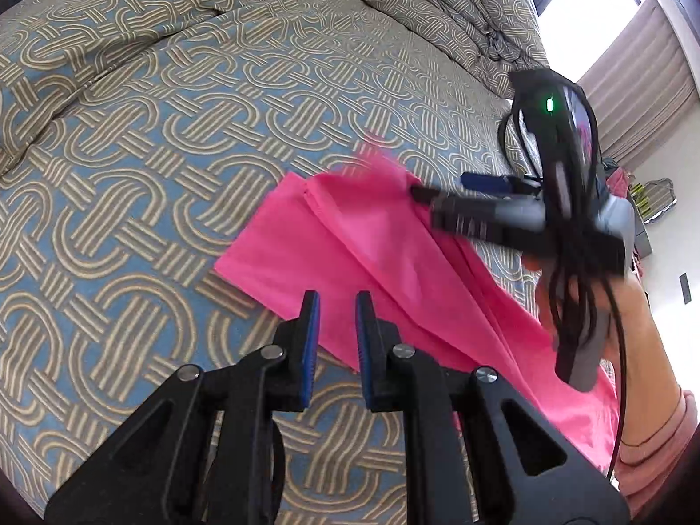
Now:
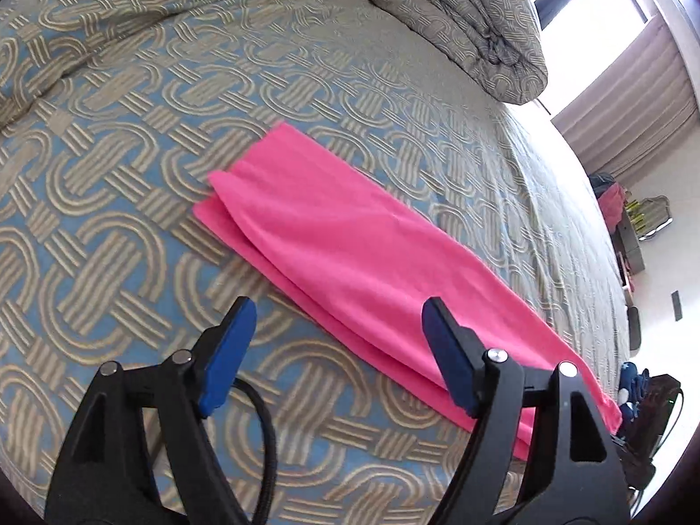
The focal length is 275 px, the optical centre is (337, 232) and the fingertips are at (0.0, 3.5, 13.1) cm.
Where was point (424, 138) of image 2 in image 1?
[435, 154]
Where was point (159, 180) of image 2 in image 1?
[172, 233]
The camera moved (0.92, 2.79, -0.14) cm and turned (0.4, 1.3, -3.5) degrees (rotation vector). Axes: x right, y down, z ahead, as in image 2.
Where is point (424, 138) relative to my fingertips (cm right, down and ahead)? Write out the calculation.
Match in image 1: (435, 154)
Lens distortion: small
Corrected for the turn = (435, 154) rotated by (-0.4, -1.3, 3.5) degrees = (432, 163)
Disparity in y = 163 - 138 = 25 px
Pixels from centre = 163 - 232 = -69 px
Depth = (focal length · move down - pixels from centre · move ahead) / disparity = (275 · 2.79 - (-69) · (-0.14)) / 25 = (767.25 - 9.66) / 25 = 757.59 / 25 = 30.3 cm
Right of the camera ≈ 10.4 cm
Down from the camera ≈ -11.2 cm
From the fingertips = (right, down, depth) - fingertips = (10.4, -11.2, 30.3) - (0.0, 3.5, 13.1) = (10.4, -14.7, 17.2) cm
Between the fingers? no
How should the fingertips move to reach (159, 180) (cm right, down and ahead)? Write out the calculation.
Match in image 1: (172, 233)
Lens distortion: too large to triangulate
Estimated depth ≈ 14.0 cm
Right of the camera ≈ -10.9 cm
Down from the camera ≈ -3.2 cm
From the fingertips = (right, down, depth) - fingertips = (-10.9, -3.2, 14.0) - (0.0, 3.5, 13.1) = (-10.9, -6.7, 0.9) cm
Between the fingers? no
